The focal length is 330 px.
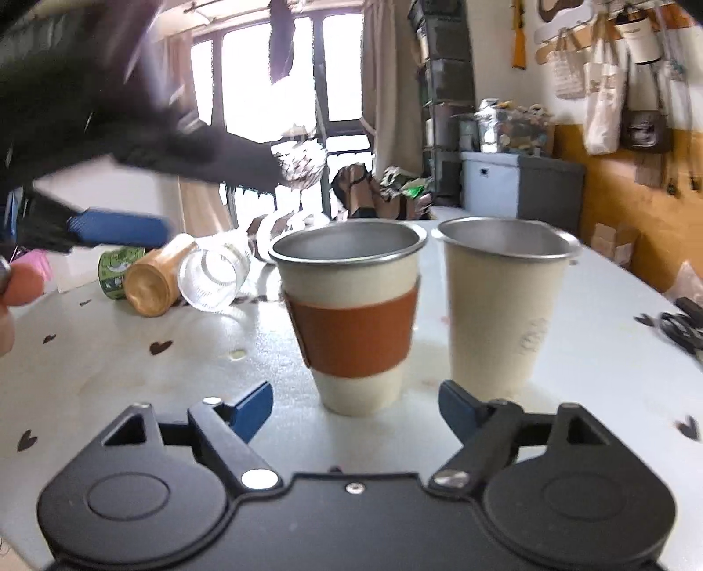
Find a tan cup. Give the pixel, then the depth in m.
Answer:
[154,286], 0.331 m

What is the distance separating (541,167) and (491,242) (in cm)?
123.0

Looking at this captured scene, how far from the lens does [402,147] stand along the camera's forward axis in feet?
7.325

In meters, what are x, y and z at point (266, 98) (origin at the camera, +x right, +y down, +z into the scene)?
(-0.767, -1.713, 2.248)

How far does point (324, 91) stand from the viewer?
2.215m

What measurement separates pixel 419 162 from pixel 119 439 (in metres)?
2.510

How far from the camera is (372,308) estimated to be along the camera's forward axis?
15.1 centimetres

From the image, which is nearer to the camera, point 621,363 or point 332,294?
point 332,294

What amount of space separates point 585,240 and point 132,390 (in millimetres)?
1547

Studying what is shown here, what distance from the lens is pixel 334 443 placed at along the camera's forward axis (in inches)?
6.92

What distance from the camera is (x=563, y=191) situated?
1.128 meters

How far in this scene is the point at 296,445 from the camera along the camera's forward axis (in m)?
0.175

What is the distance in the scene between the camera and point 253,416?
113 millimetres

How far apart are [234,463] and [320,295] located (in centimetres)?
9.6

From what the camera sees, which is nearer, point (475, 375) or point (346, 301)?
point (346, 301)

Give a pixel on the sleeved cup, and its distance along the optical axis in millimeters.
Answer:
(352, 316), 151 millimeters

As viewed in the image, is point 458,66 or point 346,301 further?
point 458,66

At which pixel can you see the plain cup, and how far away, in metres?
(501, 308), 0.152 metres

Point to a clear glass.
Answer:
[215, 277]

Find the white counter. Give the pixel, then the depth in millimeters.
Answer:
(593, 374), 201 millimeters

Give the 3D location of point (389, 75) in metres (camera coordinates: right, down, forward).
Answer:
(0.231, -1.694, 1.979)

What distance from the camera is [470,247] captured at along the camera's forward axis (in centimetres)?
14.8
